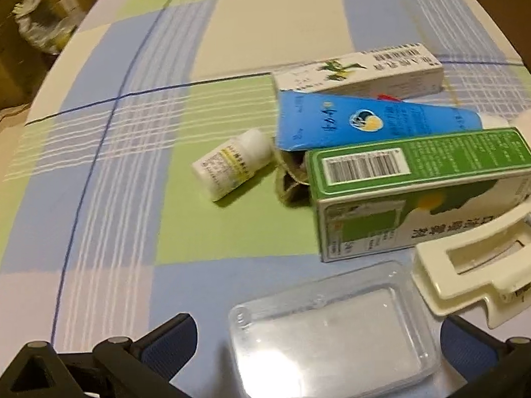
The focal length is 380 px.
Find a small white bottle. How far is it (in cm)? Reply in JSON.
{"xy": [235, 159], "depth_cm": 21.5}
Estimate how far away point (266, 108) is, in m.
0.271
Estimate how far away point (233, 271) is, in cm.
20.4
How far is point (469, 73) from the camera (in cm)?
28.6
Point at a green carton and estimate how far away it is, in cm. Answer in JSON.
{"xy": [383, 196], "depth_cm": 16.1}
